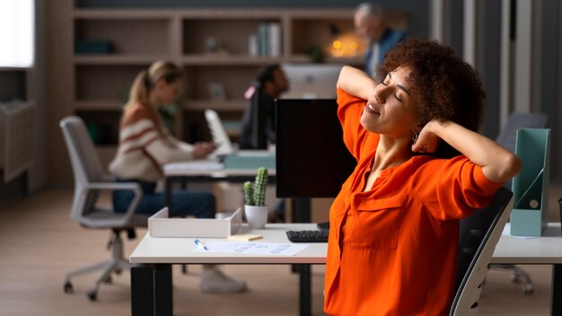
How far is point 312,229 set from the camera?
2975 mm

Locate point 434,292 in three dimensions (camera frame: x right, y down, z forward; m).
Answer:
(0.36, 0.32, 2.17)

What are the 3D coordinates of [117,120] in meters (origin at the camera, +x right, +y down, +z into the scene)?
(-1.71, -0.39, 9.61)

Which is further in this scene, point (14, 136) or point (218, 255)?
point (14, 136)

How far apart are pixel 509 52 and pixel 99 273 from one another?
11.1 feet

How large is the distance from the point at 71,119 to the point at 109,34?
16.4 ft

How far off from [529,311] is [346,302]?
226cm

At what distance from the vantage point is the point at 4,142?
744cm

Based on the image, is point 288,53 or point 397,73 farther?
point 288,53

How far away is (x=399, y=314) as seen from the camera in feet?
7.05

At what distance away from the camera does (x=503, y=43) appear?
6.77 m

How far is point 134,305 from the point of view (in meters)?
2.39

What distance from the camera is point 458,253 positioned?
2391 millimetres

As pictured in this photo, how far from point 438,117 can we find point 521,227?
863 mm

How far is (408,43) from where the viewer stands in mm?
2205

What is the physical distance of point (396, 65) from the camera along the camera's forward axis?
2199 millimetres

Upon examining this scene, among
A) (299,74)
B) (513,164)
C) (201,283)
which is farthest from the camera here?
(299,74)

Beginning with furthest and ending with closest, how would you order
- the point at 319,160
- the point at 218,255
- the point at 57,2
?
the point at 57,2
the point at 319,160
the point at 218,255

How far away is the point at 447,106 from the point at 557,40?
18.8ft

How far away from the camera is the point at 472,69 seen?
2.16 meters

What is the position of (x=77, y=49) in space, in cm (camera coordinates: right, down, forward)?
(-202, -108, 918)

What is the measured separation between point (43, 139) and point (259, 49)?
2.31 metres
